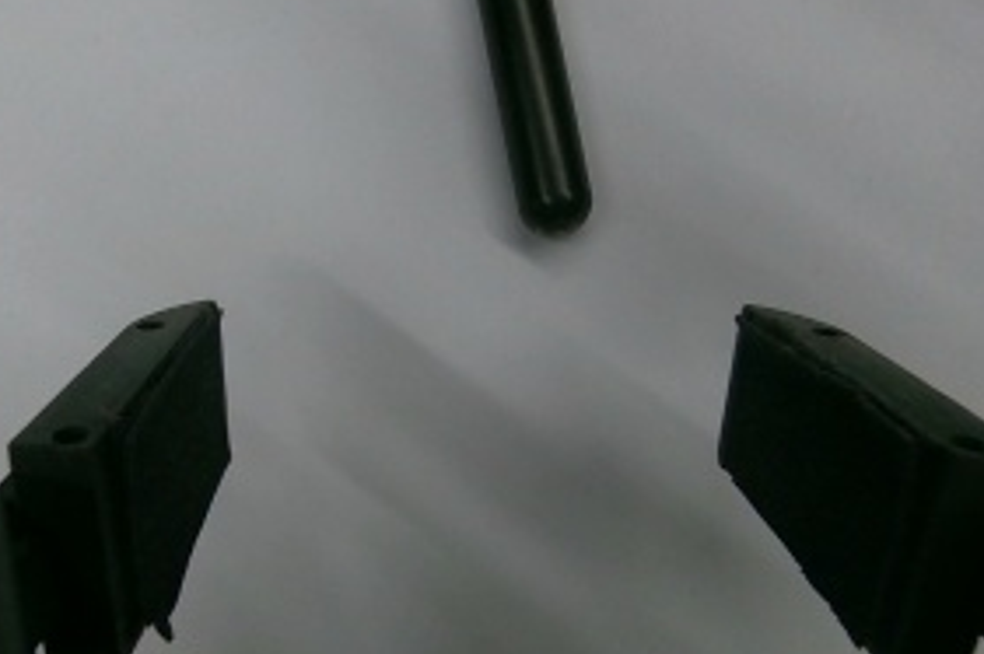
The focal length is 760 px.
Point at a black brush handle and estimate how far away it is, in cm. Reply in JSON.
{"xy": [541, 134], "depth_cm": 11.8}
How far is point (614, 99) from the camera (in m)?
0.13
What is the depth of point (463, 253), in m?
0.13
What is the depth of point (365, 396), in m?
0.13
